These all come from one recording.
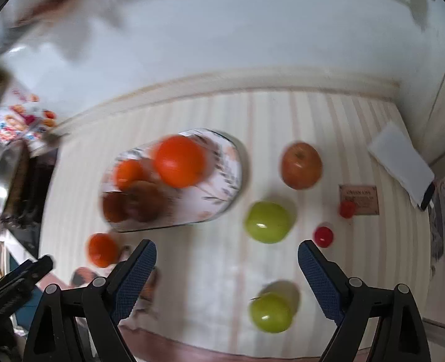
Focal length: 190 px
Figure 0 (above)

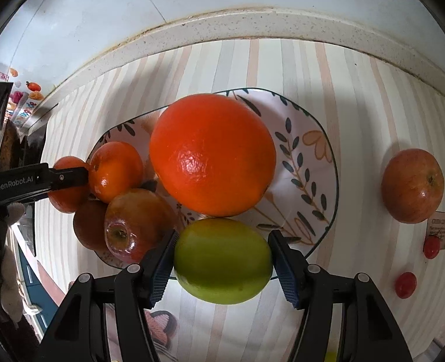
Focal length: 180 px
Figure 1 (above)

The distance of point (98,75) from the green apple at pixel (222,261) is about 0.404m.
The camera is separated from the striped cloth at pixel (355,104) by 0.141m.
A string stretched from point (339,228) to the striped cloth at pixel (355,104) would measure 0.129m.
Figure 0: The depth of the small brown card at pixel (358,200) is 0.243m.
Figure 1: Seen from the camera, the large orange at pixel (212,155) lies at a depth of 0.090m.
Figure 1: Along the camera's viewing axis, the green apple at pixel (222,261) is 0.081m out.
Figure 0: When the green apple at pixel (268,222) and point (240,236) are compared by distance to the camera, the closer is the green apple at pixel (268,222).
